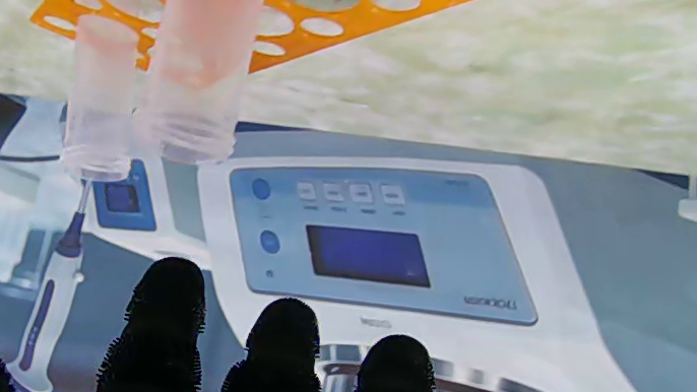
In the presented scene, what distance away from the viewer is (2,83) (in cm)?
56.8

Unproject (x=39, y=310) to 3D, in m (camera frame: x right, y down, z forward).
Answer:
(-0.416, 0.152, 0.673)

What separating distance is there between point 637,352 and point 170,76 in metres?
0.64

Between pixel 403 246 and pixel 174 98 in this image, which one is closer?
pixel 174 98

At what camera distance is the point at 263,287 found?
66.9 cm

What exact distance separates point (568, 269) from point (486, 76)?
0.38 meters

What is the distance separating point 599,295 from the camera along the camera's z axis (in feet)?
2.21

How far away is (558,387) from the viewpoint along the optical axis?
0.64 metres

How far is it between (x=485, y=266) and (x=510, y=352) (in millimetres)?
99

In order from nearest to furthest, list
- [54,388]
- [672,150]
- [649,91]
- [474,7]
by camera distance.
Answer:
[474,7]
[649,91]
[672,150]
[54,388]

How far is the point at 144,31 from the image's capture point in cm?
24.8

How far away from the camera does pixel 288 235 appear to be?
69.2cm

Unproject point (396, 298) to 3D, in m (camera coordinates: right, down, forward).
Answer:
(0.052, 0.119, 0.664)

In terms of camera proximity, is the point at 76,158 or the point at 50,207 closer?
the point at 76,158

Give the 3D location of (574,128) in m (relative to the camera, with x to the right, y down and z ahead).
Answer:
(0.154, -0.046, 0.443)

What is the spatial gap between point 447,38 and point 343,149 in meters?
0.41

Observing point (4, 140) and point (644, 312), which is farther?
point (4, 140)

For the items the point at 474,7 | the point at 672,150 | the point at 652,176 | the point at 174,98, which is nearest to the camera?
the point at 174,98

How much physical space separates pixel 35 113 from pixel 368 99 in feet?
1.96

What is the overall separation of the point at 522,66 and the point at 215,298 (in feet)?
1.48

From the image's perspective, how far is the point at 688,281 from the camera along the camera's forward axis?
685 mm

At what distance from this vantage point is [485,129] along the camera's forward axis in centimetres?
46.2

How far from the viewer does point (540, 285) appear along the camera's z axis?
67.5 cm
